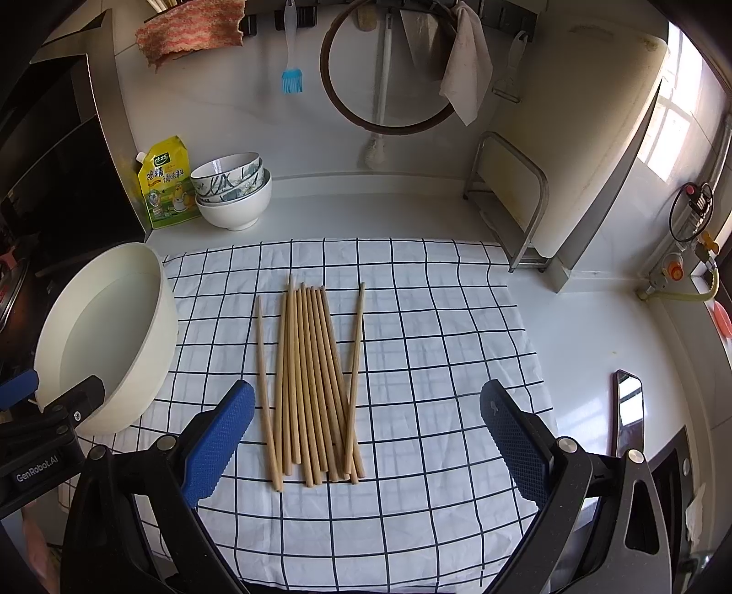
What's the z-distance of the spot at pixel (x=536, y=220) from the camera, in cm? No need to be exact.
32 cm.
Give me the depth of the spot at pixel (x=393, y=286). In cm, please. No need to be exact.
38 cm.
Kindly provide the distance between the spot at pixel (x=259, y=175) and the spot at pixel (x=393, y=286). In cm, please. No need to be exact.
27 cm.
how far apart the spot at pixel (x=593, y=405) and the spot at pixel (x=454, y=271)
In cm, please. No need to be exact.
28 cm.
Tell me the distance between the spot at pixel (x=294, y=244) and the spot at pixel (x=536, y=220). In cm, please. No need to be exact.
34 cm.
Looking at this photo, what's the depth of the spot at pixel (x=593, y=405), in cm? No need to be exact.
28 cm.
At what distance from the camera does the spot at pixel (x=259, y=175) appear, in cm? No need to be exact.
38 cm.
